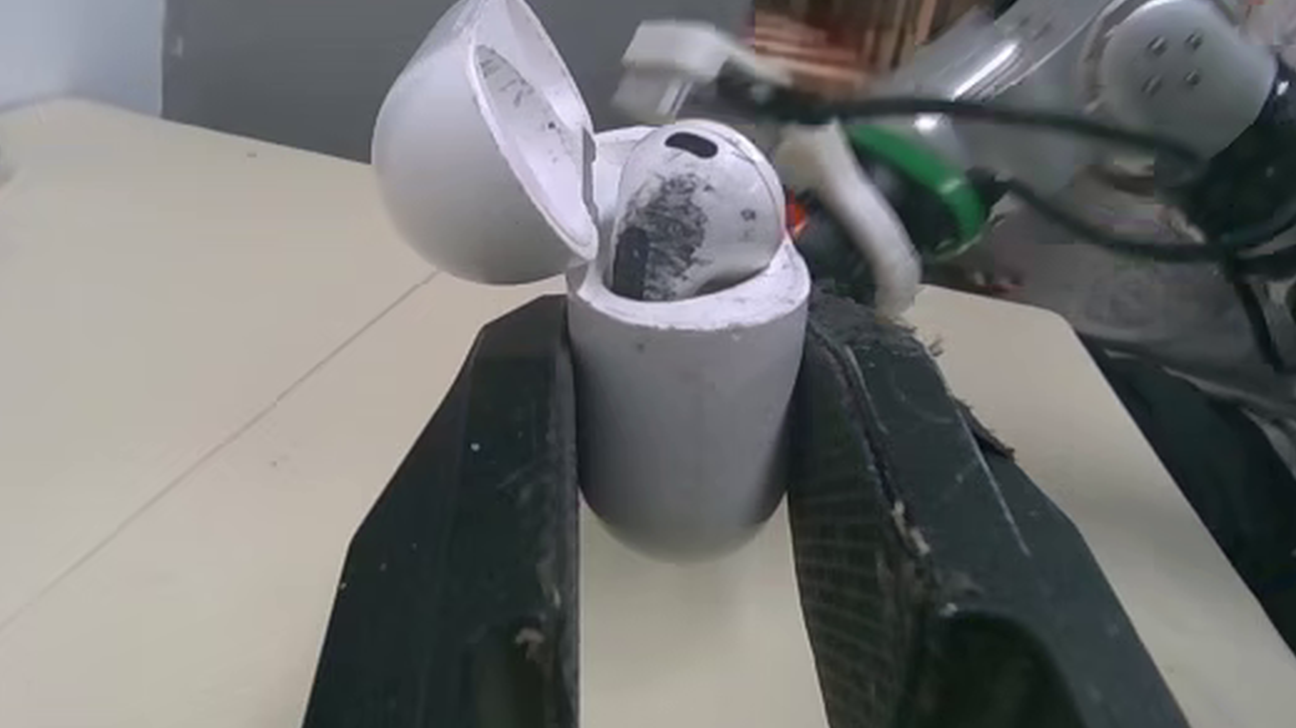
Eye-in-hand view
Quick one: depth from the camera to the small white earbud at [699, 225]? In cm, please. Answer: 7.7 centimetres.
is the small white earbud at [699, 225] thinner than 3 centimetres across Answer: Yes.
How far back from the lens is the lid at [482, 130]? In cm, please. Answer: 7.2 centimetres.
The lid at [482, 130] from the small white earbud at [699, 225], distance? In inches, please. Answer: 0.7 inches.
